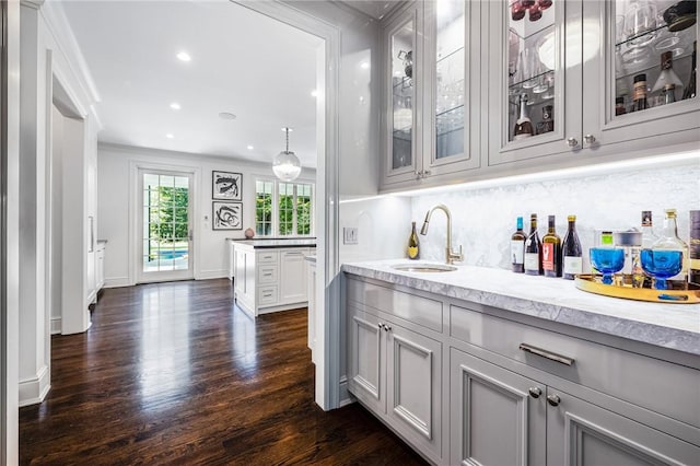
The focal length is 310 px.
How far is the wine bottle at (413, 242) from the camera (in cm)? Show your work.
Opposite edges: (413, 221), (413, 259)
Physical span ≈ 26.7 cm
Apparent span = 259 - 221 = 38 px
Distance = focal length · physical span / apparent span = 310 · 26.7 / 38 = 217.8 cm
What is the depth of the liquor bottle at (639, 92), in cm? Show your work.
Opposite edges: (640, 73), (640, 110)
Physical span ≈ 12.2 cm
Apparent span = 110 - 73 = 37 px
Distance = focal length · physical span / apparent span = 310 · 12.2 / 37 = 102.2 cm
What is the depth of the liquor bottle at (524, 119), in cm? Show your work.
Opposite edges: (521, 94), (528, 137)
Physical span ≈ 18.9 cm
Apparent span = √((528 - 521)² + (137 - 94)²) = 44 px
Distance = focal length · physical span / apparent span = 310 · 18.9 / 44 = 133.2 cm
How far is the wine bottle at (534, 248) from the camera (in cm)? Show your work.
Opposite edges: (532, 213), (533, 275)
Physical span ≈ 29.9 cm
Apparent span = √((533 - 532)² + (275 - 213)²) = 62 px
Distance = focal length · physical span / apparent span = 310 · 29.9 / 62 = 149.5 cm
